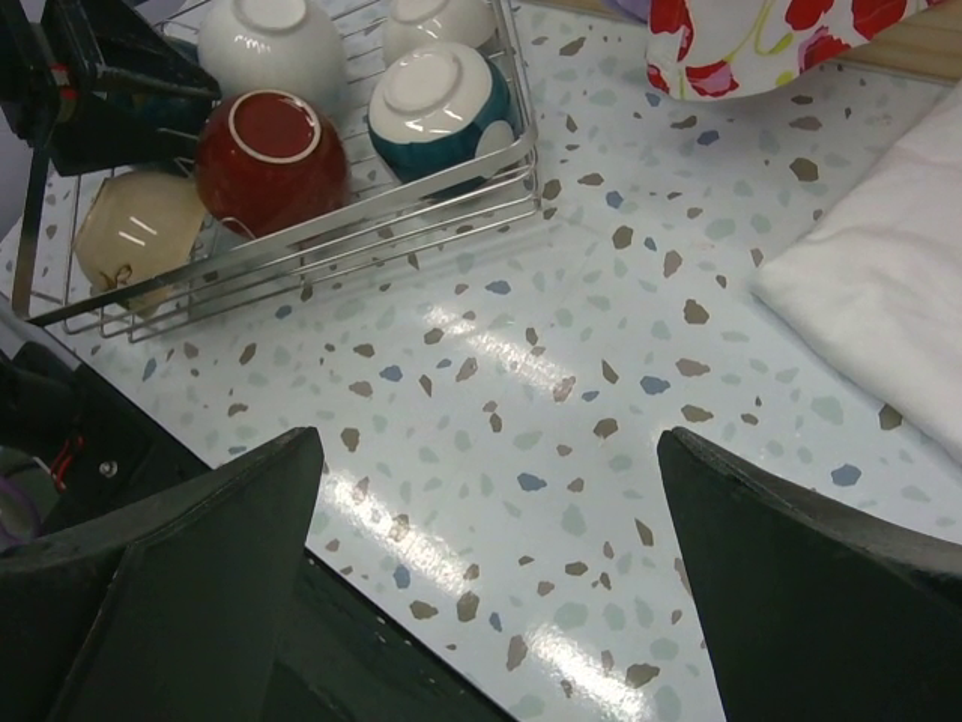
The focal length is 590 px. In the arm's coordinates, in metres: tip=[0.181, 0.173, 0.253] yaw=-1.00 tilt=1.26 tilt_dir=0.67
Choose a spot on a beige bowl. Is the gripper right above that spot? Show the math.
Beige bowl: pixel (142, 224)
Spot straight below the gripper: (608, 532)
Gap right in the image ~ -0.294 m
Gap up in the image ~ 0.207 m
Image right, in the arm's axes = (cos(yaw), sin(yaw)) = (cos(-1.00), sin(-1.00)) = (0.540, -0.841)
Image up, in the arm's axes = (-sin(yaw), cos(yaw)) = (0.841, 0.540)
Move = gap right * image right + gap up * image up = -0.294 * (0.540, -0.841) + 0.207 * (0.841, 0.540) = (0.015, 0.359) m
Goal = tip + move = (0.181, 0.173) + (0.015, 0.359) = (0.196, 0.532) m
Length of the move = sqrt(0.015**2 + 0.359**2) = 0.359 m
Lined up (within 0.02 m)? 0.359 >= 0.02, so no
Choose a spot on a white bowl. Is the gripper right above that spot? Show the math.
White bowl: pixel (415, 23)
Spot straight below the gripper: (608, 532)
Gap right in the image ~ -0.113 m
Gap up in the image ~ 0.384 m
Image right, in the arm's axes = (cos(yaw), sin(yaw)) = (cos(-1.00), sin(-1.00)) = (0.540, -0.841)
Image up, in the arm's axes = (-sin(yaw), cos(yaw)) = (0.841, 0.540)
Move = gap right * image right + gap up * image up = -0.113 * (0.540, -0.841) + 0.384 * (0.841, 0.540) = (0.262, 0.302) m
Goal = tip + move = (0.181, 0.173) + (0.262, 0.302) = (0.443, 0.475) m
Length of the move = sqrt(0.262**2 + 0.302**2) = 0.400 m
Lined up (within 0.02 m)? 0.400 >= 0.02, so no
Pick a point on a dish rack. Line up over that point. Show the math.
Dish rack: pixel (492, 206)
Spot straight below the gripper: (608, 532)
Gap right in the image ~ -0.071 m
Gap up in the image ~ 0.250 m
Image right, in the arm's axes = (cos(yaw), sin(yaw)) = (cos(-1.00), sin(-1.00)) = (0.540, -0.841)
Image up, in the arm's axes = (-sin(yaw), cos(yaw)) = (0.841, 0.540)
Move = gap right * image right + gap up * image up = -0.071 * (0.540, -0.841) + 0.250 * (0.841, 0.540) = (0.172, 0.195) m
Goal = tip + move = (0.181, 0.173) + (0.172, 0.195) = (0.353, 0.368) m
Length of the move = sqrt(0.172**2 + 0.195**2) = 0.260 m
Lined up before the move (within 0.02 m)? 0.260 >= 0.02, so no
